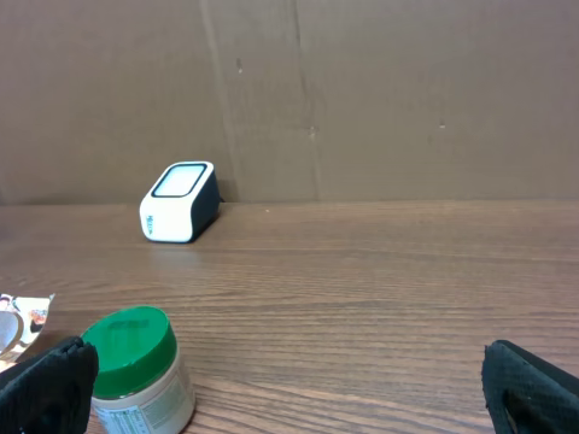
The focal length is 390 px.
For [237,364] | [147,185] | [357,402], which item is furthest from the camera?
[147,185]

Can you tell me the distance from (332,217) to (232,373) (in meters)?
0.310

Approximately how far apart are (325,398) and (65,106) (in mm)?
721

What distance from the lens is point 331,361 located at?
340mm

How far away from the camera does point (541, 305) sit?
0.362m

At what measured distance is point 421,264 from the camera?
1.478 ft

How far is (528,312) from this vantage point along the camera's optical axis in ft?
1.168

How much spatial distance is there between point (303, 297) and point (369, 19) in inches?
14.85

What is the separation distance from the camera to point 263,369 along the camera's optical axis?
1.123 feet

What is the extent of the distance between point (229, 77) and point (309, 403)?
49.3cm

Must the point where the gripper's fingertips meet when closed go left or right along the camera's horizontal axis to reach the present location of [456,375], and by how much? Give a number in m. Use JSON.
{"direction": "right", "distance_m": 0.131}

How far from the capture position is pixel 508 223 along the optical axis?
505 millimetres

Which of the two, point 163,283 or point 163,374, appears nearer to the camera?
point 163,374

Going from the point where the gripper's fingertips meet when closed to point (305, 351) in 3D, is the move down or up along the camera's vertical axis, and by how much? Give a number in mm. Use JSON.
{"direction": "down", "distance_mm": 87}

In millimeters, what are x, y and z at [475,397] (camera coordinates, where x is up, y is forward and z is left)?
(-134, 287, -139)

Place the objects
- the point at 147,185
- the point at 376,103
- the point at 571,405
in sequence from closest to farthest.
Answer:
the point at 571,405
the point at 376,103
the point at 147,185

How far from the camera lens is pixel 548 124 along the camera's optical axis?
0.511m

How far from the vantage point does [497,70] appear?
1.646 feet

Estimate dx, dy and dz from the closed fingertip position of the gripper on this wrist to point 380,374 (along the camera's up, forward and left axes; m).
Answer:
(-0.095, 0.224, -0.073)

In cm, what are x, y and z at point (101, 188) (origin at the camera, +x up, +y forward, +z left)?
(5.8, 80.4, 38.3)

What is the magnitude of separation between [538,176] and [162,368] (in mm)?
542

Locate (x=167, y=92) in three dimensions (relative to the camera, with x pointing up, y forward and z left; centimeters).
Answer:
(21.1, 66.2, 20.6)

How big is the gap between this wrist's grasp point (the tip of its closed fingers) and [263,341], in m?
0.293

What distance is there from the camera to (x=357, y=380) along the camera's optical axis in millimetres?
317

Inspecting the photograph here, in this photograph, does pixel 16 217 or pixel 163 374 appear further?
pixel 16 217

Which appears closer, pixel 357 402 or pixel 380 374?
pixel 357 402

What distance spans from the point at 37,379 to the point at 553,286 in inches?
17.33
